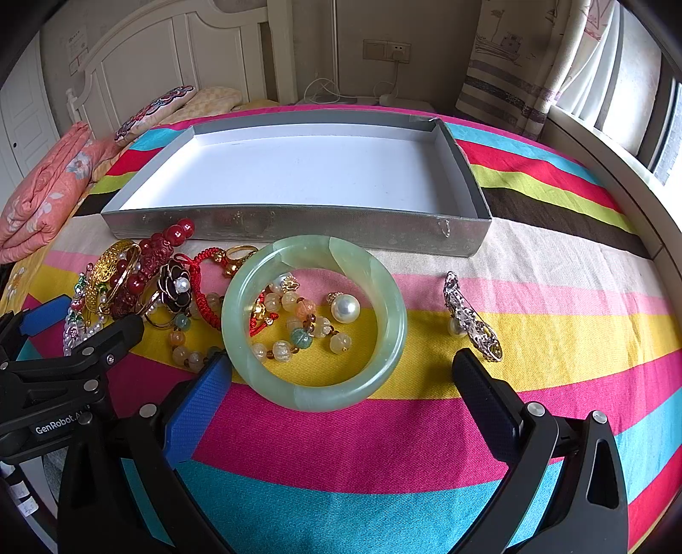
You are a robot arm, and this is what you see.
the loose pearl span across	1.4 cm.
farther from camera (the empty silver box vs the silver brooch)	The empty silver box.
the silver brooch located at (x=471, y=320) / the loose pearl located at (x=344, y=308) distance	6.0 cm.
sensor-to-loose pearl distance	12.0 cm.
